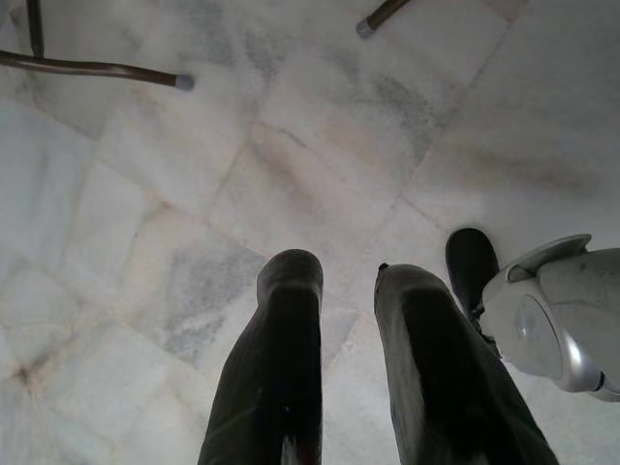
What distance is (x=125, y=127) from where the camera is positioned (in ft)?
2.493

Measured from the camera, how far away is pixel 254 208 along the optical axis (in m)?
0.694

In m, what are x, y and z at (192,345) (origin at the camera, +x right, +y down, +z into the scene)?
(-0.229, 0.215, 0.737)

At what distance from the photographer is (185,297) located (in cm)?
73.6

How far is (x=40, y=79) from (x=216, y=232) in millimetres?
535

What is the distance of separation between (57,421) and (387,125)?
0.906 metres

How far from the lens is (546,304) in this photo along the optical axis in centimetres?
25.4

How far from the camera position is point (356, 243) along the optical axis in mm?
654

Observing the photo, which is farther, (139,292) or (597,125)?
(139,292)

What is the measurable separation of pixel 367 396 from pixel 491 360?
640mm

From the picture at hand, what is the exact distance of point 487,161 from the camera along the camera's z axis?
0.602 m

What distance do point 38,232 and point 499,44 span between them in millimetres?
944

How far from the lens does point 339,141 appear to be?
653 mm

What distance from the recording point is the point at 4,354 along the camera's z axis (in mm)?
862

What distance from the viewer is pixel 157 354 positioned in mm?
758

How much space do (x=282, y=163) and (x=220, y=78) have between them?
0.192 meters

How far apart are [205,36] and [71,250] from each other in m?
0.506

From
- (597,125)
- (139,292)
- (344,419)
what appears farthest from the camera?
(139,292)

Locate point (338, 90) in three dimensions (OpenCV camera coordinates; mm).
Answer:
(40, -232, 650)

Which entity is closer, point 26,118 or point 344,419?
point 344,419

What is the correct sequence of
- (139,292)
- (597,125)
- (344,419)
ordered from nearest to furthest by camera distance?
(597,125)
(344,419)
(139,292)

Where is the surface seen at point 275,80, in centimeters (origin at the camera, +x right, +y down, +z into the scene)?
(-6.7, -25.7, 67.5)

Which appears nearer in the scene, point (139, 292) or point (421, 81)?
point (421, 81)
